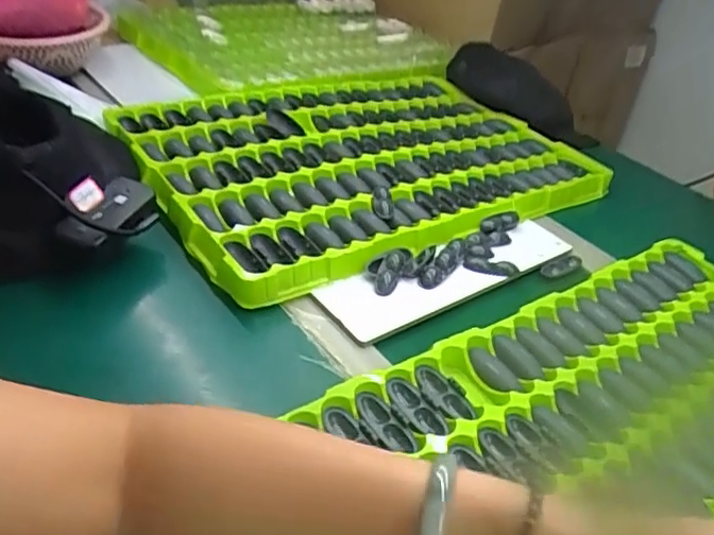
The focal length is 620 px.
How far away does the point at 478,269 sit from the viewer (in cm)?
66.8

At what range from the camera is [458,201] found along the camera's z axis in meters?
0.758

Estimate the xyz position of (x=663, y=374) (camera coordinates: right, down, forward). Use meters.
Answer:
(0.289, 0.101, 0.587)

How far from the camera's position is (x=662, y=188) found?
89.5cm

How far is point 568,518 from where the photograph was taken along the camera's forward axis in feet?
0.886

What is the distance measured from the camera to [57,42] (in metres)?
0.938

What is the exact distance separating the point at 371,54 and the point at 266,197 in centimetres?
56.0

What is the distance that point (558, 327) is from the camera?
0.602 m

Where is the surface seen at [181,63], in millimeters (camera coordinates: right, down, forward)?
(-305, -354, 1078)

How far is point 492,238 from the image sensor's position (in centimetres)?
70.7

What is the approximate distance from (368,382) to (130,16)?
38.52 inches

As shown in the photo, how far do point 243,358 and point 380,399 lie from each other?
0.525 ft

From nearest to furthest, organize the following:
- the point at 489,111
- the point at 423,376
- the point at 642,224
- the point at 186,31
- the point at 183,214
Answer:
the point at 423,376, the point at 183,214, the point at 642,224, the point at 489,111, the point at 186,31

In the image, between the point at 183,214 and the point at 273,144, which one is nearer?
the point at 183,214

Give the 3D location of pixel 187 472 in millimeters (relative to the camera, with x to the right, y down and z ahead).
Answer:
(-84, 102, 309)

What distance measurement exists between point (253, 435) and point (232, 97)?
2.262ft

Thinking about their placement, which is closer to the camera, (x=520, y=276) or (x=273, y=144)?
(x=520, y=276)

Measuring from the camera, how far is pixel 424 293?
633mm

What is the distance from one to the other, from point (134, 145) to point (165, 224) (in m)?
0.151

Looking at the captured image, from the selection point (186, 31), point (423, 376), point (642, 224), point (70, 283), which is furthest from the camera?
point (186, 31)

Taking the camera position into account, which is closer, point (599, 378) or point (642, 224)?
point (599, 378)

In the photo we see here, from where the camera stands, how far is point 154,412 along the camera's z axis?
1.033 feet

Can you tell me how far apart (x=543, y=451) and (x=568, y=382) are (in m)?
0.081
